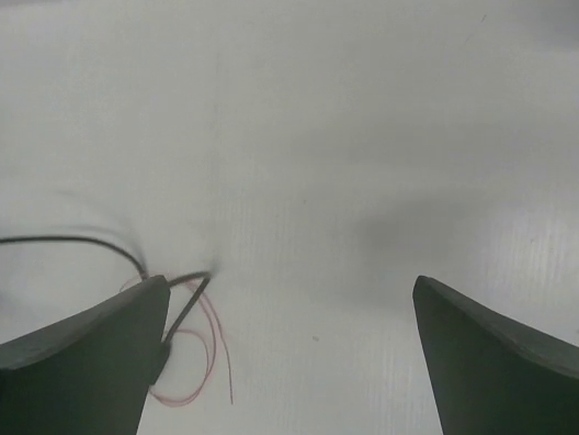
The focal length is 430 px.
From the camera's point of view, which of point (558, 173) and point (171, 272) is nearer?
point (558, 173)

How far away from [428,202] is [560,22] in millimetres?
143

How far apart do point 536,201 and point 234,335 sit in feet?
0.847

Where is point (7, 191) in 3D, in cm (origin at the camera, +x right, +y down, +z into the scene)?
(-30.9, -2.8, 46.7)

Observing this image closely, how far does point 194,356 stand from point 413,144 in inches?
10.34

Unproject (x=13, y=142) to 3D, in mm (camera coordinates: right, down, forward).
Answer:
(-297, -81, 463)

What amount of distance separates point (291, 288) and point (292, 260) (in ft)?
0.075

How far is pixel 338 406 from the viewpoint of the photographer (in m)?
0.338

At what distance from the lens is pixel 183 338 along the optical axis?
1.276 feet

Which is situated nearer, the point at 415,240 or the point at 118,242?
the point at 415,240

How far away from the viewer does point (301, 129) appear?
348 mm

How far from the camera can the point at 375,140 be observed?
12.89 inches

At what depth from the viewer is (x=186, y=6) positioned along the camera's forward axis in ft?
1.266

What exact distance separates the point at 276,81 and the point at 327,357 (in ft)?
0.748

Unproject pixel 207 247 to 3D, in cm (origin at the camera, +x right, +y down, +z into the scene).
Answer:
(-7.2, 2.7, 37.9)

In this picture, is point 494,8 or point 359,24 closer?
point 494,8

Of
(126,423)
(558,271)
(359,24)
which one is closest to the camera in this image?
(126,423)

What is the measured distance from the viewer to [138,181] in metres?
0.405

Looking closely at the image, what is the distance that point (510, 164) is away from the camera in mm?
295

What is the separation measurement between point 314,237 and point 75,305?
267 millimetres

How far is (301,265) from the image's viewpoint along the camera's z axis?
1.143 ft

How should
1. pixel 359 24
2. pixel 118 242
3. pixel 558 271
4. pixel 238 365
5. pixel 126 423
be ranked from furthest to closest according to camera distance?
pixel 118 242, pixel 238 365, pixel 359 24, pixel 558 271, pixel 126 423

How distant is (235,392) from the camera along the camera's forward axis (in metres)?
0.371
